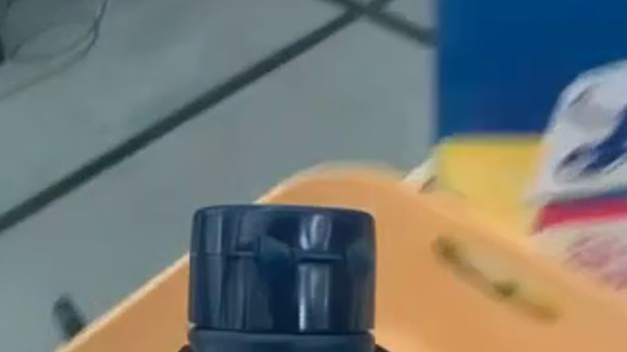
Is it the case that point (175,173) is closer to the camera than point (277,302)?
Answer:
no
Say the depth of point (12,176).
Answer:
approximately 1.83 m
Can you tell if point (99,16) is more than 6.3 m away from the camera?
Answer:
no
Checking: how far is point (507,209) from my camera right now?
Answer:
approximately 0.20 m
